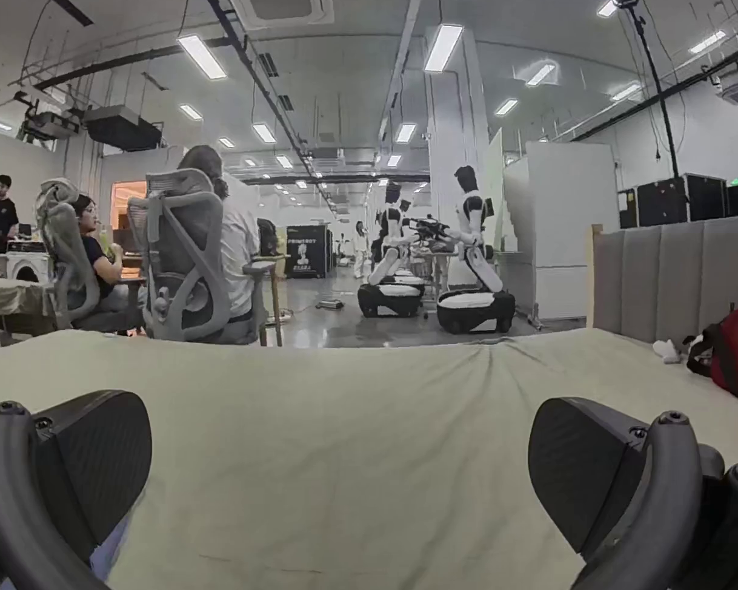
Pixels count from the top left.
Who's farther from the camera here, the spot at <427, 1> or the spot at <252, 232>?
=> The spot at <427, 1>.
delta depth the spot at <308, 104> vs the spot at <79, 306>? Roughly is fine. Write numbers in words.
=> Twenty feet.
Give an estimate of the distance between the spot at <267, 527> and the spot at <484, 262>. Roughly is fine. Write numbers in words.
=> Ten feet.
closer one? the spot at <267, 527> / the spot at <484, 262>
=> The spot at <267, 527>.
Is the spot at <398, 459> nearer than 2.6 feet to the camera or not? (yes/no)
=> Yes.
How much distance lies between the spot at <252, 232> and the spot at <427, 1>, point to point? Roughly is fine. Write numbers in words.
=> Nineteen feet.
